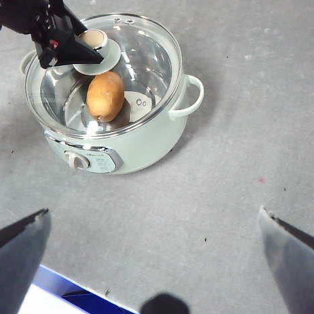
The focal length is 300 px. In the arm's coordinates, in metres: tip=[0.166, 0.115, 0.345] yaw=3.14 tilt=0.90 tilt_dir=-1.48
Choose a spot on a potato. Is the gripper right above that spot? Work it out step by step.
Potato: pixel (105, 96)
Going straight down, the gripper lands at: (183, 297)
Gap right in the picture ≈ -0.108 m
Gap up in the picture ≈ 0.271 m
Picture right, in the arm's axes = (cos(yaw), sin(yaw)) = (cos(3.14), sin(3.14)) = (-1.000, 0.002)
Picture up, in the arm's axes = (-sin(yaw), cos(yaw)) = (-0.002, -1.000)
Move = gap right × picture right + gap up × picture up = -0.108 × (-1.000, 0.002) + 0.271 × (-0.002, -1.000) = (0.107, -0.271) m
New position = tip + move = (0.166, 0.115) + (0.107, -0.271) = (0.273, -0.156) m
Length of the move = √(0.107² + (-0.271)²) = 0.291 m
Lined up (within 0.02 m)? 0.291 ≥ 0.02, so no
